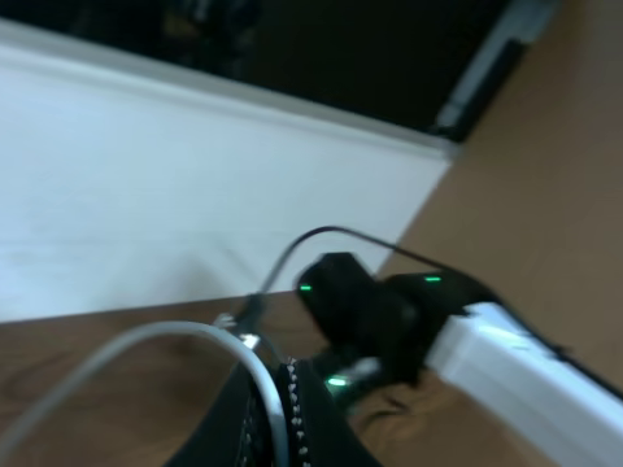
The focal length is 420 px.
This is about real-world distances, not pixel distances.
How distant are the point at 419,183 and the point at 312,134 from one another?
0.358 m

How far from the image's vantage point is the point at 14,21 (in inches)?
15.96

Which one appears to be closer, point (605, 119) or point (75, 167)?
point (75, 167)

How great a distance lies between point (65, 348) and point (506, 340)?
0.539 meters

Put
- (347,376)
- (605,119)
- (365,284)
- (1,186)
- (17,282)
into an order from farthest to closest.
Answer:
1. (605,119)
2. (17,282)
3. (1,186)
4. (365,284)
5. (347,376)

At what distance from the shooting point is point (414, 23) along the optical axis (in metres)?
0.746

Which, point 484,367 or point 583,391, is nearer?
point 583,391

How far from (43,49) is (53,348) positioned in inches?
14.98

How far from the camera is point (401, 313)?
32.1 centimetres

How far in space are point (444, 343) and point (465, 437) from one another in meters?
0.605

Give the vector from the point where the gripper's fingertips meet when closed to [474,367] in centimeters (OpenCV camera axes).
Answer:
(12.0, 5.8, 20.3)

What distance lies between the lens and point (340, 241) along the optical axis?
2.898 feet

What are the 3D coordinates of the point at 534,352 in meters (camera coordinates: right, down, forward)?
(0.146, 0.078, 0.290)

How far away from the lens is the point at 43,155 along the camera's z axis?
0.427 m

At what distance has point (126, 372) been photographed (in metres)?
0.566

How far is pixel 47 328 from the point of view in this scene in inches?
21.87

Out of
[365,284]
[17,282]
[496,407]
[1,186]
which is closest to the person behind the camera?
[496,407]

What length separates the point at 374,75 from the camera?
0.767 m

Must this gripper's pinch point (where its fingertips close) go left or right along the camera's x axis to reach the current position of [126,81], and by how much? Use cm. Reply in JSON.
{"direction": "left", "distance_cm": 18.8}

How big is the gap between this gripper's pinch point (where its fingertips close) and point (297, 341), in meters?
0.716

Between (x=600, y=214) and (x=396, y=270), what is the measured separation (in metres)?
0.423

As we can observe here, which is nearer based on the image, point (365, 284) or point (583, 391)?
point (583, 391)

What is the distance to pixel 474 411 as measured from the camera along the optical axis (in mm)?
874

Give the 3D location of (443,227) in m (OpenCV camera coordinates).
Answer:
(0.282, -0.013, 0.939)

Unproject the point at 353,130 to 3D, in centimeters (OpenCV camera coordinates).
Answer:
(6.6, -16.6, 68.9)

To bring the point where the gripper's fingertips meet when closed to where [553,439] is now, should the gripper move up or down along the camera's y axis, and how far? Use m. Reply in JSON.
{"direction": "down", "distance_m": 0.092}

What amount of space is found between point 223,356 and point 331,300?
1.178 ft
